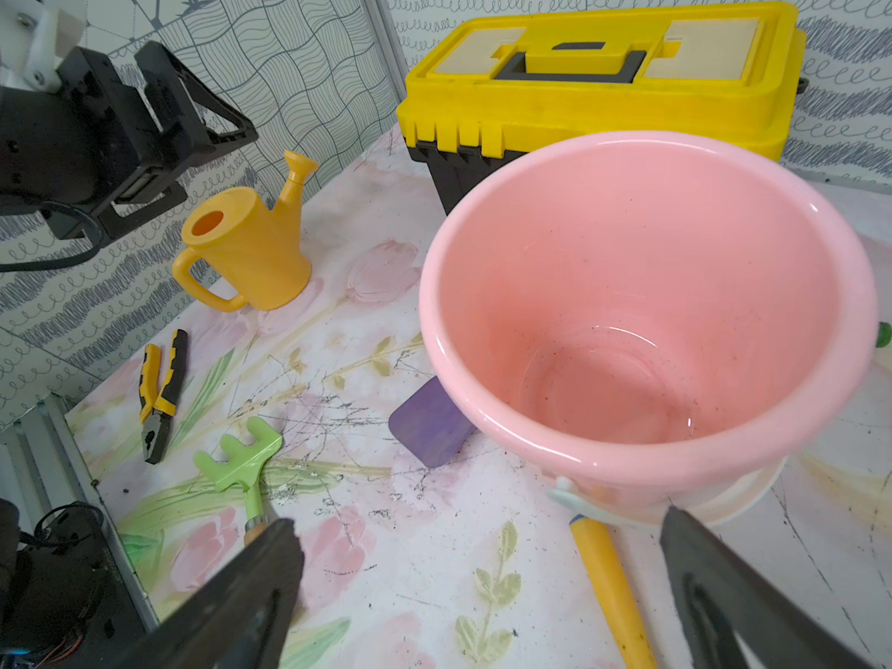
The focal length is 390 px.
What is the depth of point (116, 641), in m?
0.32
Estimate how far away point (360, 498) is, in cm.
35.0
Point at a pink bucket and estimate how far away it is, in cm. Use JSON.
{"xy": [651, 319], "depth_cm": 33.8}
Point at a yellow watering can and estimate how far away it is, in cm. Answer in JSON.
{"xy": [243, 235], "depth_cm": 44.5}
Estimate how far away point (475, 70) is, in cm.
38.4
